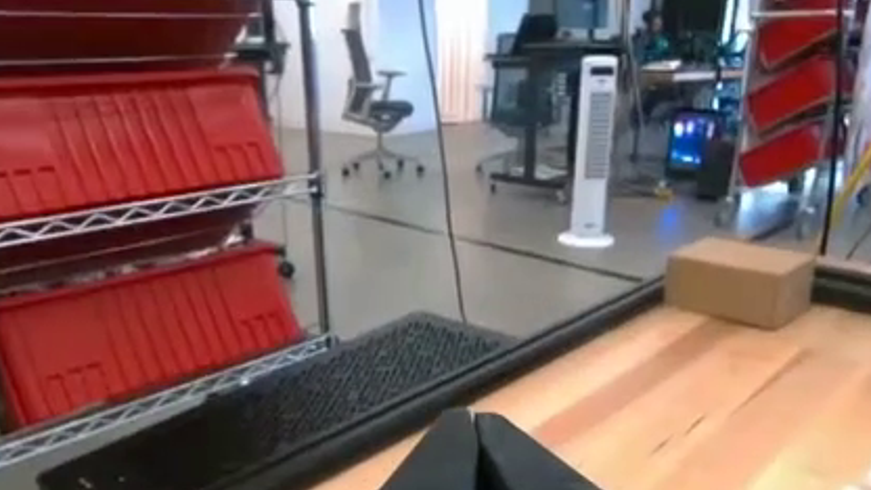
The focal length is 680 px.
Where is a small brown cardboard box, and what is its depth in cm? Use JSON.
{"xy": [740, 281], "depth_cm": 61.7}
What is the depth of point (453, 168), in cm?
526.5
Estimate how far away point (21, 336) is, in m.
1.09
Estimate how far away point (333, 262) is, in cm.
355.3
